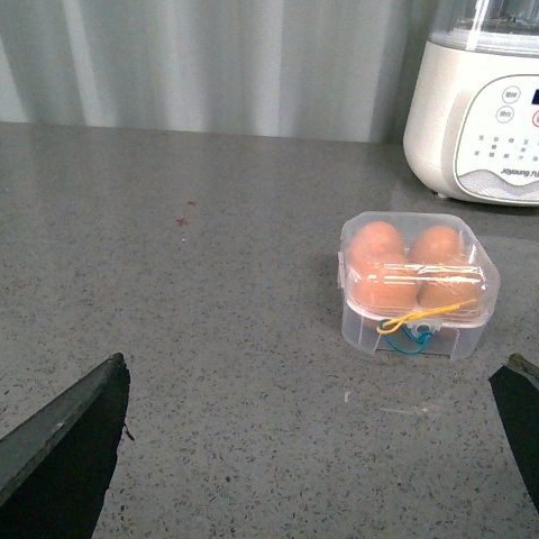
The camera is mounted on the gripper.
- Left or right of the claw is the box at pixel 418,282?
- For the box at pixel 418,282, it's right.
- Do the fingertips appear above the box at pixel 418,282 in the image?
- No.
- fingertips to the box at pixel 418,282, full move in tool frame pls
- It's 3.4 in right, 3.1 in down and 6.8 in forward in the gripper's frame.
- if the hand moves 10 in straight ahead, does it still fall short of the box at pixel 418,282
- No.
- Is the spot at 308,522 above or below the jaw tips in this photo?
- The spot at 308,522 appears below the jaw tips in the photo.
